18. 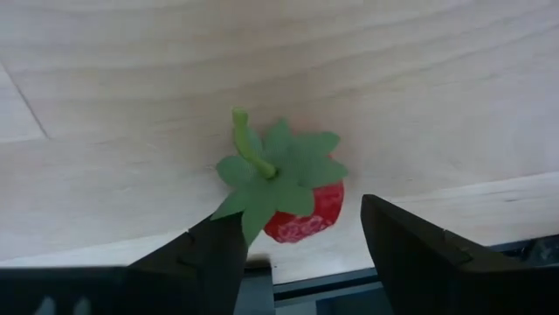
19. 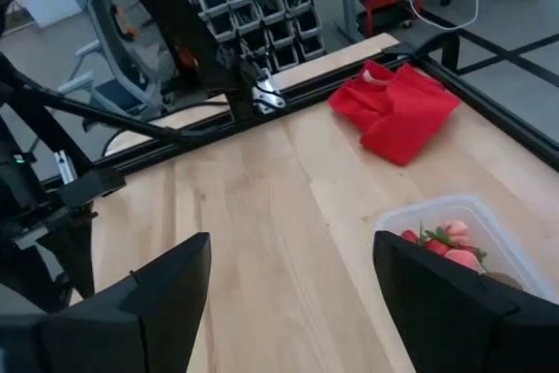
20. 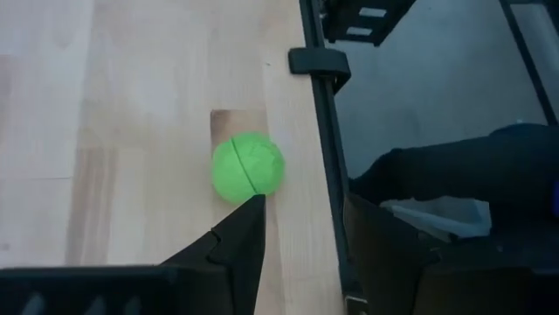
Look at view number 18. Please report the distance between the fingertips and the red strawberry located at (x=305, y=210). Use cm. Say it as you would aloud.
three centimetres

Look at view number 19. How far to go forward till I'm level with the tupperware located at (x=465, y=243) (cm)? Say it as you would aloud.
twenty-three centimetres

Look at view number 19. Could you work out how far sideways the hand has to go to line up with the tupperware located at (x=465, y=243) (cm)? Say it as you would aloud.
right twenty-two centimetres

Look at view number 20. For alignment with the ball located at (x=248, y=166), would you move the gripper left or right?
left

